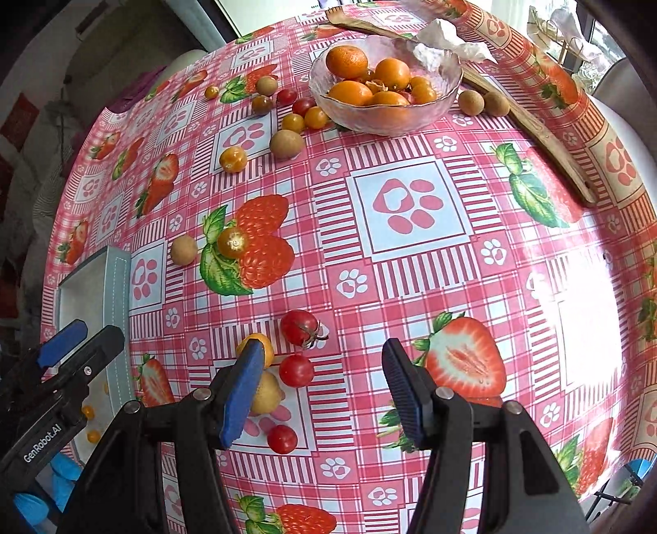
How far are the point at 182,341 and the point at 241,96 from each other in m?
0.286

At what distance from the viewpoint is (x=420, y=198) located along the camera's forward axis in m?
0.158

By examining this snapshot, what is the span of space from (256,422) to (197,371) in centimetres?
6.3

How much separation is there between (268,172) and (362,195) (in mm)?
84

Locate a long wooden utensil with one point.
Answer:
[530,123]

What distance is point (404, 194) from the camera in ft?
0.531

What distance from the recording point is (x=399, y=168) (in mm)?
167

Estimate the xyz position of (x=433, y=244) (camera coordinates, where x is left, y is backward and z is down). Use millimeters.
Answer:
(-71, -149, -23)

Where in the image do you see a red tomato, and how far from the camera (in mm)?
(297, 371), 137 mm

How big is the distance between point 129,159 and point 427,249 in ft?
1.493

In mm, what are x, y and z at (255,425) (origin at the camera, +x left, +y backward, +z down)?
(47, -153, 103)

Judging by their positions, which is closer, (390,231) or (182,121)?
(390,231)

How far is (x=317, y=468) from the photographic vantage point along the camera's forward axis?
13.6cm

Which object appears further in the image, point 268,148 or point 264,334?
point 268,148

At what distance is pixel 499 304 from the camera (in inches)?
5.11

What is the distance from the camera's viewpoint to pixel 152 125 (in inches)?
11.89

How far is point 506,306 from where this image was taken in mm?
128

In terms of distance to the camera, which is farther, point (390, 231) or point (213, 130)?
point (213, 130)

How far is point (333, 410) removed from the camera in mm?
143

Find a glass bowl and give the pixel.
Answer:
(384, 119)
